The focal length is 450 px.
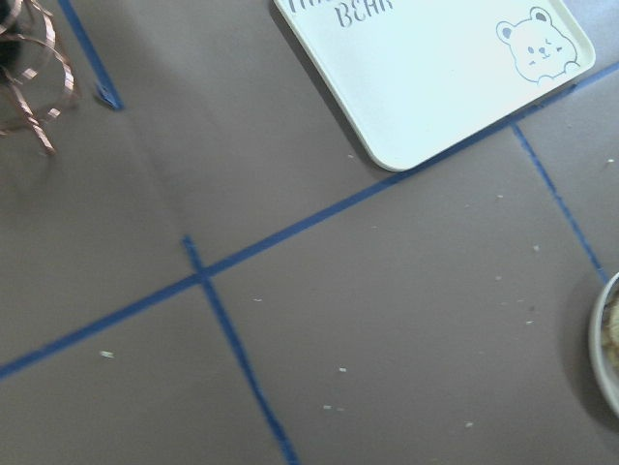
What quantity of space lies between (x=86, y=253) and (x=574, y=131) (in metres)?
0.576

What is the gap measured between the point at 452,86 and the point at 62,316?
467mm

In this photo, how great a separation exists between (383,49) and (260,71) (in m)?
0.150

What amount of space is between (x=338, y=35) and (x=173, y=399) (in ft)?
1.340

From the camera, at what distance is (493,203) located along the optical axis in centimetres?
50.5

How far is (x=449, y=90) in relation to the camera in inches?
20.68

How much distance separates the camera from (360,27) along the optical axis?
0.514 m

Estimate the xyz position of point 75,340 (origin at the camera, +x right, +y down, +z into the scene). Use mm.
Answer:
(-186, 84, 357)

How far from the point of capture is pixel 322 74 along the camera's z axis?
0.481 m

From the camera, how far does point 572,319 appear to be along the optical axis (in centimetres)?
49.6

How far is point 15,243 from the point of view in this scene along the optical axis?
1.189 feet

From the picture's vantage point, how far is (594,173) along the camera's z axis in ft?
1.836

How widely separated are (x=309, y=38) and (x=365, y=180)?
17.1 cm

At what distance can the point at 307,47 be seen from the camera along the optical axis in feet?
1.588

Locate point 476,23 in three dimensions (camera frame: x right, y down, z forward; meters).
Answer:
(0.209, -0.266, 0.565)

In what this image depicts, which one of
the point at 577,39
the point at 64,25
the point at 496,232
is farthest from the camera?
the point at 577,39

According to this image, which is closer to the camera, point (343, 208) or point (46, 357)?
point (46, 357)

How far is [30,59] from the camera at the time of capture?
401 millimetres

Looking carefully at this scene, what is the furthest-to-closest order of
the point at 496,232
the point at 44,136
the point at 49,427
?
the point at 496,232
the point at 44,136
the point at 49,427

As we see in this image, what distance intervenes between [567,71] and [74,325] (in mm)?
642

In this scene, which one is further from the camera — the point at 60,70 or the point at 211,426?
the point at 60,70

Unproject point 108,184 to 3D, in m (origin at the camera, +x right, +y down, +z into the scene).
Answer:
(-0.176, -0.044, 0.394)

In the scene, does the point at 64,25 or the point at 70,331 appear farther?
the point at 64,25
